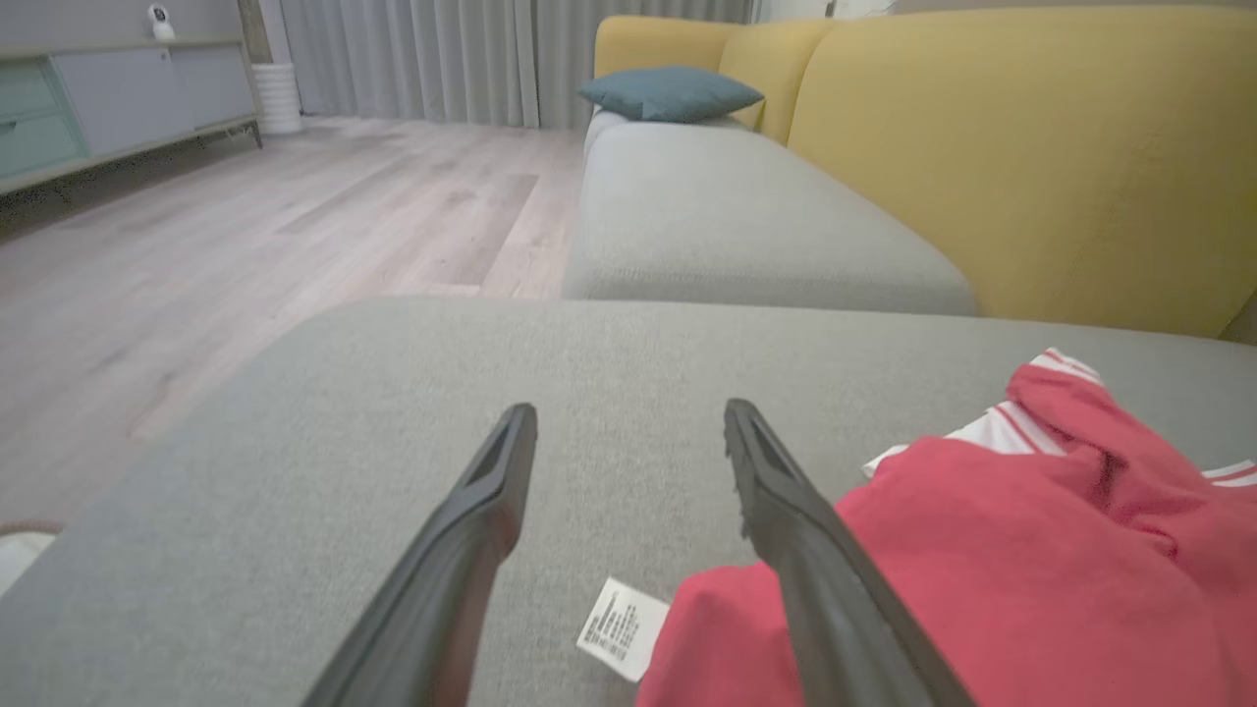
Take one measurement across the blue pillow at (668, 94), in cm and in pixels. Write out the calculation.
Actual size ≈ 63.4 cm
Opposite edges: (580, 94), (761, 94)
Size in the image = 761 − 580 = 181 px
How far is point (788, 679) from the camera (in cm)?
14.7
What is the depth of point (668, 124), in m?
1.515
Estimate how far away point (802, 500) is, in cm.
7.6
